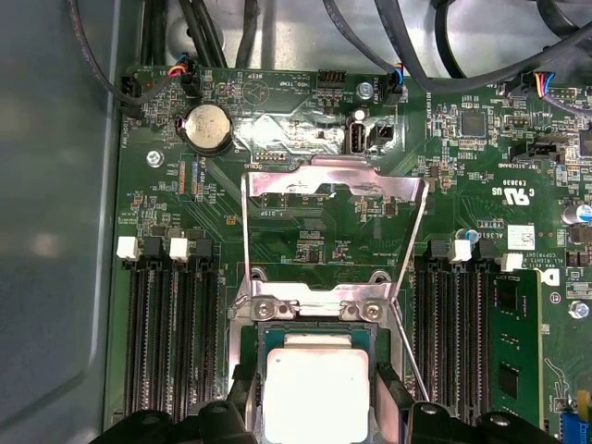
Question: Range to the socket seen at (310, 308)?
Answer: Depth: 15.4 centimetres.

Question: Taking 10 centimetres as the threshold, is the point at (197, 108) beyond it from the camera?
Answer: Yes

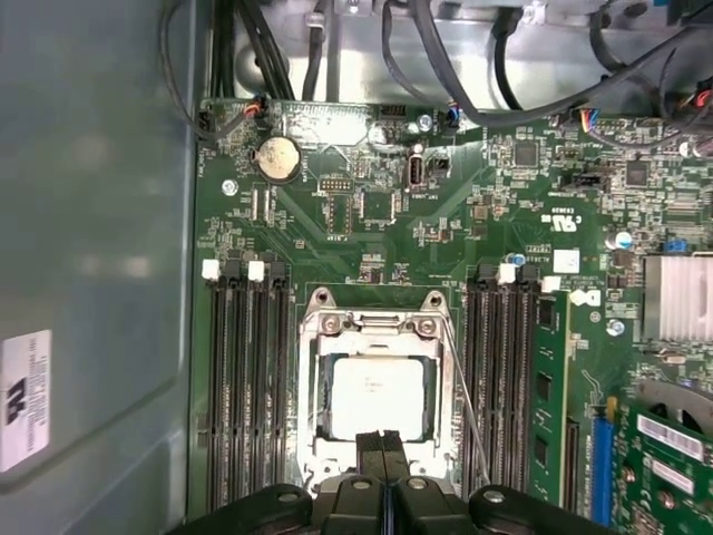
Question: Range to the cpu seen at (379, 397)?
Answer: Depth: 20.9 centimetres.

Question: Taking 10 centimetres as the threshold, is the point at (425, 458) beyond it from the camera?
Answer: Yes

